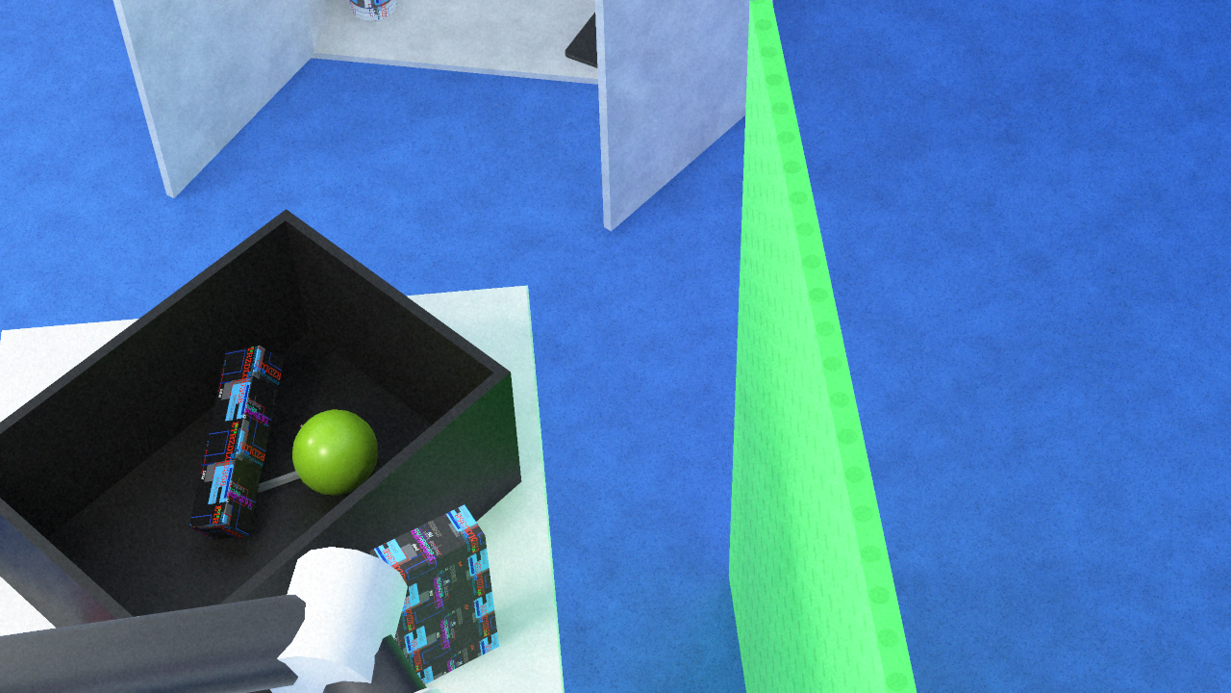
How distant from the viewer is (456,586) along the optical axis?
178.6 centimetres

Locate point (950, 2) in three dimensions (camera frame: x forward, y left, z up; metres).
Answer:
(3.314, -0.530, 0.543)

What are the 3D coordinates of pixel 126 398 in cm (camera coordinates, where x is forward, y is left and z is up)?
(195.7, 45.6, -4.9)

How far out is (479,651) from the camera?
1.881 m

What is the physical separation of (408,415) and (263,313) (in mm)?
173

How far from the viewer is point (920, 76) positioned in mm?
3210

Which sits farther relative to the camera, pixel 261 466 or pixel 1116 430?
pixel 1116 430

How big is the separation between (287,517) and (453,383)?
207mm

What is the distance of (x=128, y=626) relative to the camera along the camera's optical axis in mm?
1350

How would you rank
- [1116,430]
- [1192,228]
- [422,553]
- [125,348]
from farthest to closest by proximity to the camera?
[1192,228] → [1116,430] → [125,348] → [422,553]

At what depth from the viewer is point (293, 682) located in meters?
1.395

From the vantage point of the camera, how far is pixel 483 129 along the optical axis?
316.0 cm

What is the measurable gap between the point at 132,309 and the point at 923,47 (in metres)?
1.265

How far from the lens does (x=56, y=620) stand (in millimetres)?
1897

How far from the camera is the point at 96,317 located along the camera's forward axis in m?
2.944

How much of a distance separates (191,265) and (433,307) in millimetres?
954

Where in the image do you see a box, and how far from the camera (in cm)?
(237, 443), 195.5 cm

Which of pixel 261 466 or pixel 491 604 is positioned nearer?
pixel 491 604
